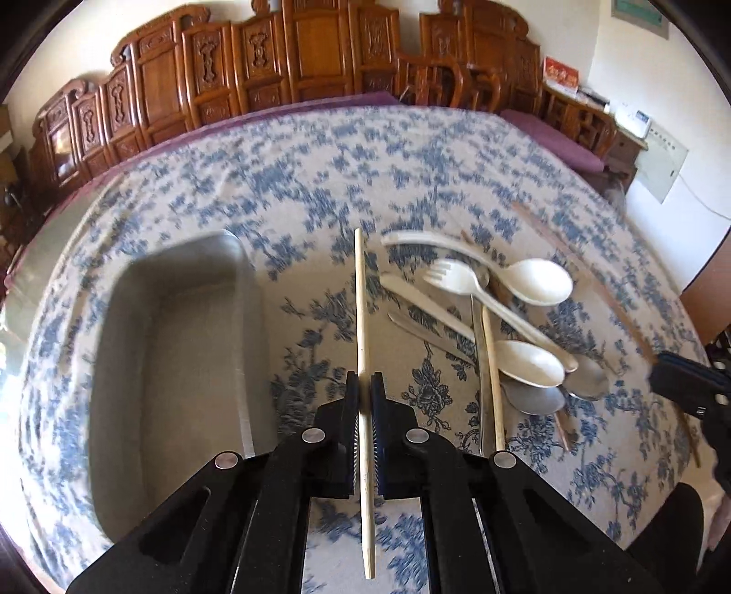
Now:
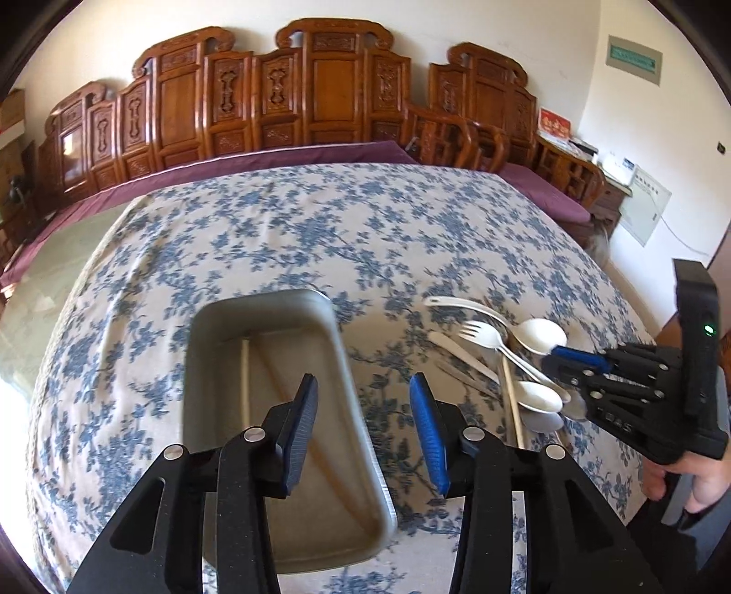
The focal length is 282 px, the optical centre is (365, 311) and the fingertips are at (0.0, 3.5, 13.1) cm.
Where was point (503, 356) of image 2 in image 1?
[483, 306]
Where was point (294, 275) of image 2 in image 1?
[239, 225]
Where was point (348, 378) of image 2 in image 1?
[239, 331]
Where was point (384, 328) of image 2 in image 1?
[326, 274]
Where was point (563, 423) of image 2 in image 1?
[565, 402]
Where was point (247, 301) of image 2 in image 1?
[170, 255]
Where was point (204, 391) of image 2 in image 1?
[127, 354]
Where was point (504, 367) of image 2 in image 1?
[483, 321]
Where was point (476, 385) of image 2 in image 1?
[442, 345]
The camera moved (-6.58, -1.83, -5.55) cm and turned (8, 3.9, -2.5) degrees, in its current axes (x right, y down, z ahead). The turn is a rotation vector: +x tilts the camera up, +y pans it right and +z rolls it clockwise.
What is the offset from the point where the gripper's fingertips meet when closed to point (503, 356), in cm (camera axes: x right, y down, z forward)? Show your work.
Match in image 1: (483, 306)
Lens distortion: too large to triangulate
Estimated depth: about 26.3 cm
Right of the camera: about 14.3 cm
Down from the camera: about 4.6 cm
From the fingertips = (right, down, depth) - fingertips = (14.3, 4.6, 26.3) - (0.0, 3.5, 13.1) = (14.3, 1.1, 13.2) cm
If I closed now, would that point be between the fingertips? no
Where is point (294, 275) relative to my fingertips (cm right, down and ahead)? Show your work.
Match in image 1: (239, 225)
Lens distortion: too large to triangulate
Estimated depth: about 32.6 cm
Right of the camera: about -8.4 cm
Down from the camera: about -4.2 cm
From the fingertips = (right, down, depth) - fingertips = (-8.4, -4.2, 32.6) - (0.0, 3.5, 13.1) = (-8.4, -7.7, 19.5) cm
If I closed now, would that point be between the fingertips? no
